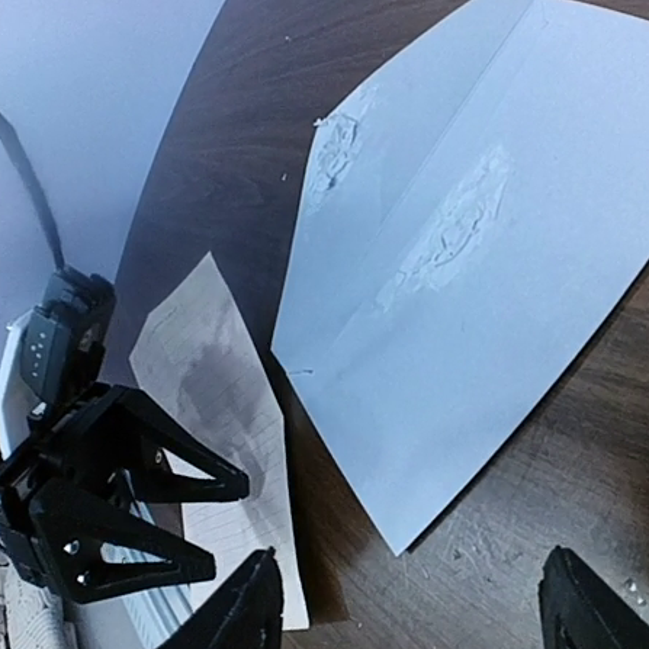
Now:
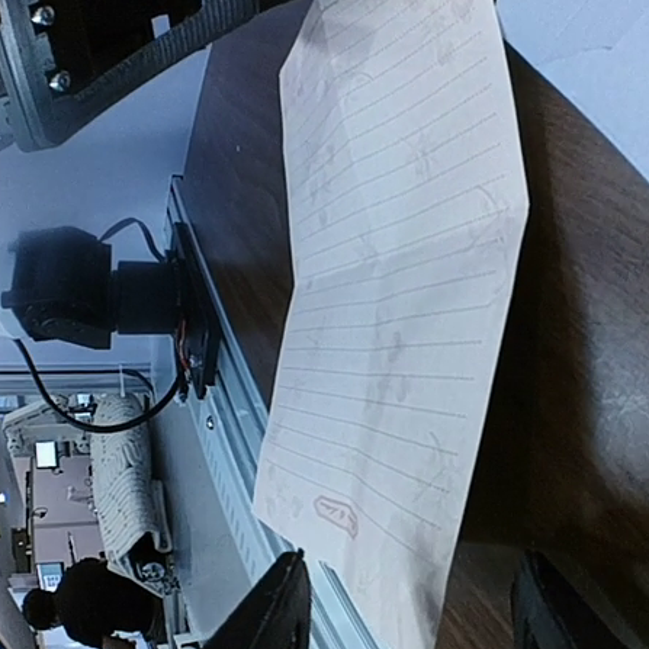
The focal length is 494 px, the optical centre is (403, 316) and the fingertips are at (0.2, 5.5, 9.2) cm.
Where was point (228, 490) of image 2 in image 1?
[147, 628]
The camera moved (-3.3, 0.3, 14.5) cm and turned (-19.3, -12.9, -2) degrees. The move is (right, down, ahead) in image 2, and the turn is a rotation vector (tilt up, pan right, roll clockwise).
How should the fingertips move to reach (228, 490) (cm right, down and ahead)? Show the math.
Same point in image 1: (147, 628)
Lens distortion: too large to triangulate
Estimated depth ≈ 30.7 cm
Right of the camera ≈ -11.9 cm
Down from the camera ≈ 11.8 cm
From the fingertips = (right, down, depth) - fingertips = (-11.9, 11.8, 30.7) - (0.2, 5.5, 9.2) = (-12.1, 6.3, 21.5) cm
Between the fingers? no
